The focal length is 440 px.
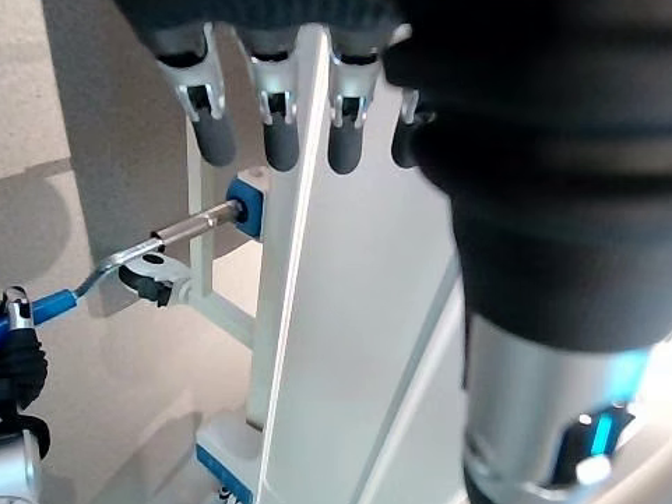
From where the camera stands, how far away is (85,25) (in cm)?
58.7

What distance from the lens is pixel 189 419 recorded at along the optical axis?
113.5cm

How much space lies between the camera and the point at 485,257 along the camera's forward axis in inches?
2.45

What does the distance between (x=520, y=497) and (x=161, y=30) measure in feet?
0.36

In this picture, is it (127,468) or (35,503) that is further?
(127,468)

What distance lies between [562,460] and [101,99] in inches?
28.31

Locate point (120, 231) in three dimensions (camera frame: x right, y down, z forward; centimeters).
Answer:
(-36.5, -3.4, 73.8)

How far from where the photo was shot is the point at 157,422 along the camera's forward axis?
40.52 inches

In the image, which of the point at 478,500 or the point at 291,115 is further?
the point at 291,115

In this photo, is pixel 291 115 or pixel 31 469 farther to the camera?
pixel 31 469

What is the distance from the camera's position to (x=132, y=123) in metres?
0.69

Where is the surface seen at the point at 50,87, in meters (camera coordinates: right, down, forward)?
(-0.365, -0.209, 0.578)

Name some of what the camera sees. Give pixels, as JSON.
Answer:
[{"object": "crank", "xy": [145, 252]}]

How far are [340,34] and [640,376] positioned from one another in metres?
0.11

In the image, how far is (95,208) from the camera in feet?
2.25

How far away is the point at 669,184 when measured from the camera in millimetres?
49

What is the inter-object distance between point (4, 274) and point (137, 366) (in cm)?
36.6

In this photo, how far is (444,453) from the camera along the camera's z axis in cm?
29.8
